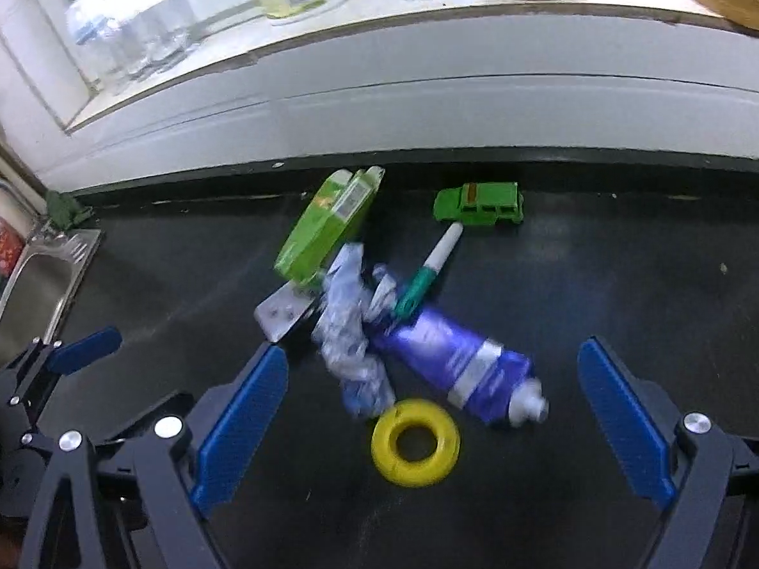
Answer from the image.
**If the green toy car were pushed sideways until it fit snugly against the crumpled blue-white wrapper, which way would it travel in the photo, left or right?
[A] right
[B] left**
[B] left

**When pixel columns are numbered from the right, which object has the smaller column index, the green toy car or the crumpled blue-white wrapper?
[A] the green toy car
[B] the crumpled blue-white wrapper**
[A] the green toy car

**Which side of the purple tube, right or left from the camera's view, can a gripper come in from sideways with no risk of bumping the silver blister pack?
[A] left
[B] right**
[B] right

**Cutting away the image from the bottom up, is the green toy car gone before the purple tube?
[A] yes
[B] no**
[B] no

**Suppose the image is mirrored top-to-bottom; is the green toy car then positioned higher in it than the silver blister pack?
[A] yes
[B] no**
[B] no

